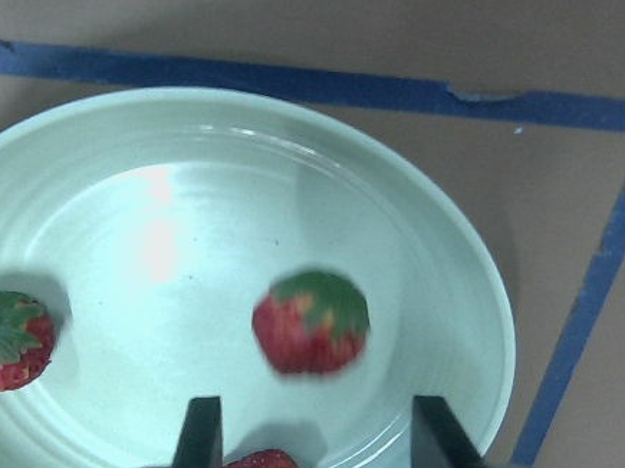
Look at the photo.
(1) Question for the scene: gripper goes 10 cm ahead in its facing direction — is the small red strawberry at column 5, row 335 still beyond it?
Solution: no
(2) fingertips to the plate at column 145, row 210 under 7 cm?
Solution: no
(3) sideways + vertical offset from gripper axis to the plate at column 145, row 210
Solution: left 5.0 cm / up 4.6 cm
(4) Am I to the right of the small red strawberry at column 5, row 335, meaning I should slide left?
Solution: yes
